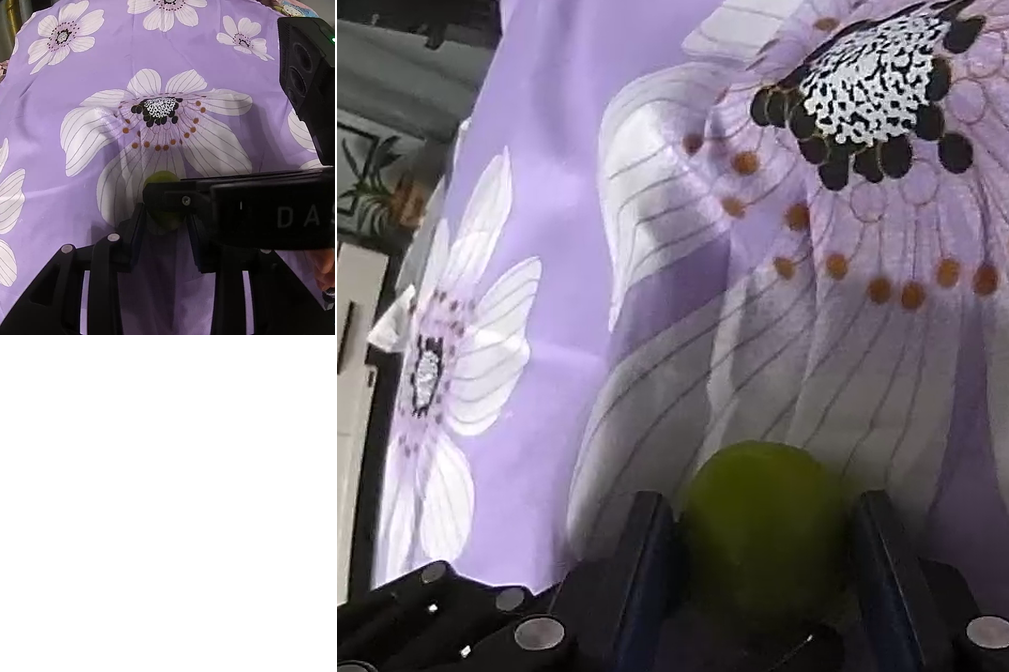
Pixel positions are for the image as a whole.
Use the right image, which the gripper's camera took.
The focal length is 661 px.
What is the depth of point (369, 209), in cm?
198.1
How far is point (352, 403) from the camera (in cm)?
174.7
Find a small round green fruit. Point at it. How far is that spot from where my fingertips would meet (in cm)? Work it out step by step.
Where the fingertips would meet: pixel (765, 522), depth ≈ 12.9 cm
Small round green fruit: pixel (763, 528), depth ≈ 11.0 cm
Ahead = object depth − fingertip depth = 11.0 − 12.9 = -1.9 cm
Right of the fingertips ≈ -0.1 cm
Down from the fingertips ≈ -0.4 cm
Straight-line distance = √(ahead² + right² + down²) = √((-1.9)² + (-0.1)² + (-0.4)²) = 1.9 cm
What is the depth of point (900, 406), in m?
0.128
